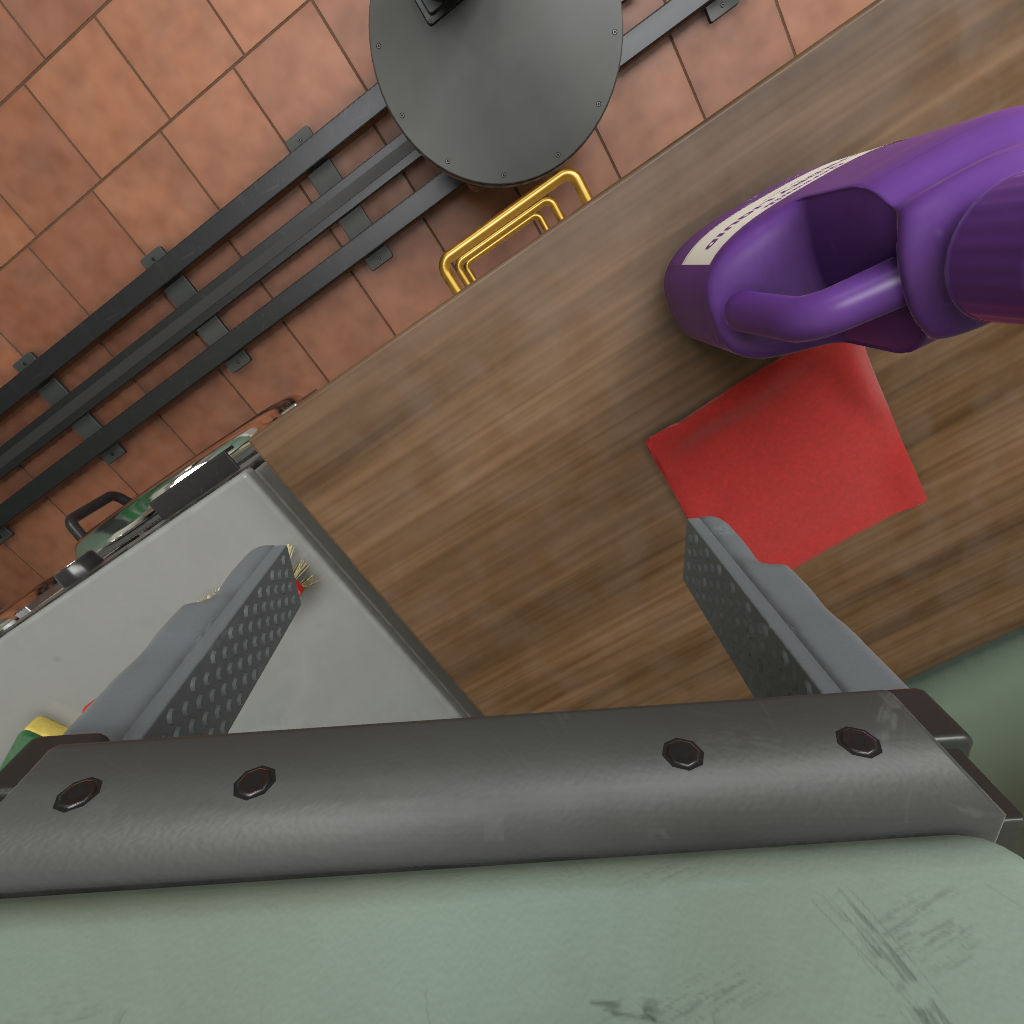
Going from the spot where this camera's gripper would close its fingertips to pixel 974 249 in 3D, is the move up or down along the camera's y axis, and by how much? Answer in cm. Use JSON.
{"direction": "up", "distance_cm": 11.7}

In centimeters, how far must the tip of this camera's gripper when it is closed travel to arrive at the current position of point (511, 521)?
38.7

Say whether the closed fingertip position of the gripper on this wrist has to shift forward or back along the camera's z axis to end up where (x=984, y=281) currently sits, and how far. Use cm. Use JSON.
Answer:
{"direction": "forward", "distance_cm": 5.8}

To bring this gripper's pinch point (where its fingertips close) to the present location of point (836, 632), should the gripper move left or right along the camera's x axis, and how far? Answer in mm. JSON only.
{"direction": "right", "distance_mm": 67}

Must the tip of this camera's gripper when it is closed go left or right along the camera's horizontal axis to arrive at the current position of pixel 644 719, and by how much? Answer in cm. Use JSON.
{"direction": "right", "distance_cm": 2.3}

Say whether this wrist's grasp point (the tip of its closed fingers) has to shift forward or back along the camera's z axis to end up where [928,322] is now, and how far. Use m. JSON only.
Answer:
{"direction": "forward", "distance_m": 0.100}

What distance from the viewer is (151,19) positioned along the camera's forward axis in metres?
1.10

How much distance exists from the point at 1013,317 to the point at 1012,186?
4.8 centimetres

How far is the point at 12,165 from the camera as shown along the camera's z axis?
118.8 cm

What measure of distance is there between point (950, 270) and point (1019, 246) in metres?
0.03

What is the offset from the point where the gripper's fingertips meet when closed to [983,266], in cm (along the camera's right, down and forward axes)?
(18.8, -10.9, 5.6)

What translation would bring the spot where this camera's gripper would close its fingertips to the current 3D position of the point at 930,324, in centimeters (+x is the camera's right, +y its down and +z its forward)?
(19.9, -10.1, 10.0)

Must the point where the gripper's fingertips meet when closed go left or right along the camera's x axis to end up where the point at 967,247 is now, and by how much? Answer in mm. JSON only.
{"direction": "right", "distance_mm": 186}

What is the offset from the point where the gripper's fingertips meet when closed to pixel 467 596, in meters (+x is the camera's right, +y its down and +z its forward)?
(-0.039, 0.072, 0.418)

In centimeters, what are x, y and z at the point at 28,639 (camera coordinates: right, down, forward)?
(-54.8, 14.5, 64.8)

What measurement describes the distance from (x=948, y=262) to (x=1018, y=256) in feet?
0.11

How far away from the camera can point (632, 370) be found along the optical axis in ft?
1.63

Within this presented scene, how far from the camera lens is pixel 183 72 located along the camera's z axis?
1134 millimetres

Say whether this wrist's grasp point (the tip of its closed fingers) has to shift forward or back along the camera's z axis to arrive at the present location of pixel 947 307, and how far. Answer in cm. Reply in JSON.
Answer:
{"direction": "forward", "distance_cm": 9.0}

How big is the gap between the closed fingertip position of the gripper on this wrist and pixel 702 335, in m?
0.33
